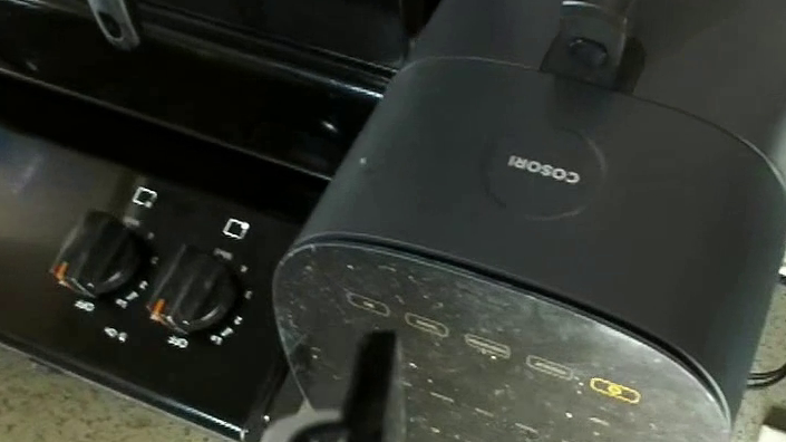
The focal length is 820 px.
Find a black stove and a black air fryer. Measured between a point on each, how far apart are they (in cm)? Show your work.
Black stove: at (51, 151), depth ≈ 58.8 cm
Black air fryer: at (552, 223), depth ≈ 37.2 cm
Offset across the image ≈ 34.7 cm
Depth offset = 58.8 − 37.2 = 21.6 cm
Straight-line distance = √(offset across the image² + depth offset²) = √(34.7² + 21.6²) = 40.9 cm
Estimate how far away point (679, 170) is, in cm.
39.7
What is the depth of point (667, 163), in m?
0.397
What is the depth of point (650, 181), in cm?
39.0
